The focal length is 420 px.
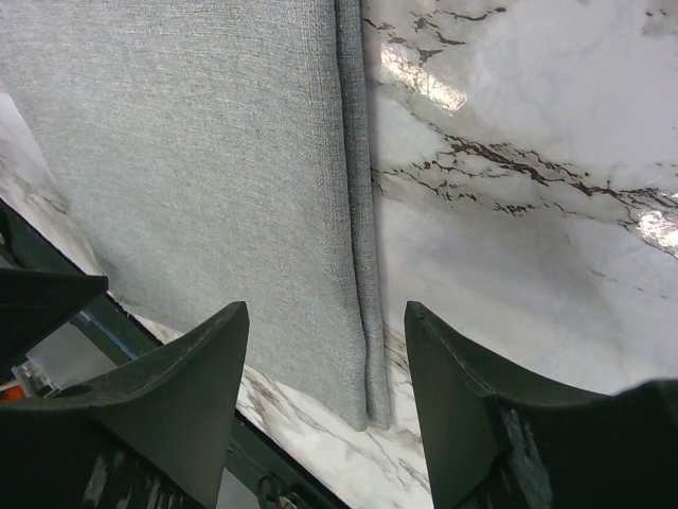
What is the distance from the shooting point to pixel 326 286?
19.3cm

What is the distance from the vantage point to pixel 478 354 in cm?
9.5

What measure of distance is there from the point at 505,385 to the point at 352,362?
0.472 ft

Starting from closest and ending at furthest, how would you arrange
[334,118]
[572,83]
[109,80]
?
[572,83] < [334,118] < [109,80]

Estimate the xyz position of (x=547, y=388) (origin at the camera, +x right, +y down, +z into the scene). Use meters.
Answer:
(0.036, 0.023, 0.073)

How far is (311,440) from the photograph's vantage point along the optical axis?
30.8 centimetres

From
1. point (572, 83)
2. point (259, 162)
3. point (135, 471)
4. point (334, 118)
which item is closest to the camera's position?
point (135, 471)

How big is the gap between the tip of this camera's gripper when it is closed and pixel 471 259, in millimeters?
58

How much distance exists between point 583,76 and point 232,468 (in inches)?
18.40

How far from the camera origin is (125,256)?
12.06 inches

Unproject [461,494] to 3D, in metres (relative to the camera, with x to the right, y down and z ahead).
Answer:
(0.023, 0.047, 0.081)

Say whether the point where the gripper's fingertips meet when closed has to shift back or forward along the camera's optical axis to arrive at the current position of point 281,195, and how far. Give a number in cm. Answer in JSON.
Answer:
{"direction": "forward", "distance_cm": 3.4}

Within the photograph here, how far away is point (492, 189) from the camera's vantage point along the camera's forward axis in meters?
0.14

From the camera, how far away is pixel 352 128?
0.478ft

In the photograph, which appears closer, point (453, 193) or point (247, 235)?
point (453, 193)

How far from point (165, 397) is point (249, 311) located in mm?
173

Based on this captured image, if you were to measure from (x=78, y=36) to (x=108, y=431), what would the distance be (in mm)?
220

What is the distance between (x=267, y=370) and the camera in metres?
0.28

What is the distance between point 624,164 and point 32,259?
1.785ft

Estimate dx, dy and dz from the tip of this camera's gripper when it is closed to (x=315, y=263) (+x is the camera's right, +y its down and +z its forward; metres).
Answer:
(-0.006, -0.017, 0.041)

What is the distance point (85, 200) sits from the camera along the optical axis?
0.29 meters

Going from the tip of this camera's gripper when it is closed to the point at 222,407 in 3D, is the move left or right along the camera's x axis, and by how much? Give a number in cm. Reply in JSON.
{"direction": "left", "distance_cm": 2.7}

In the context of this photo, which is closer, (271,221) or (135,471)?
(135,471)

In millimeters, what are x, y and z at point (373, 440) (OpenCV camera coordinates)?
(20, 115, 259)

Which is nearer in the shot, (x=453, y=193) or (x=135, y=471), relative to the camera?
(x=135, y=471)

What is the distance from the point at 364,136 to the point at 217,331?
0.271 feet

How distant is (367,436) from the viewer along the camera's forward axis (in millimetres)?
261
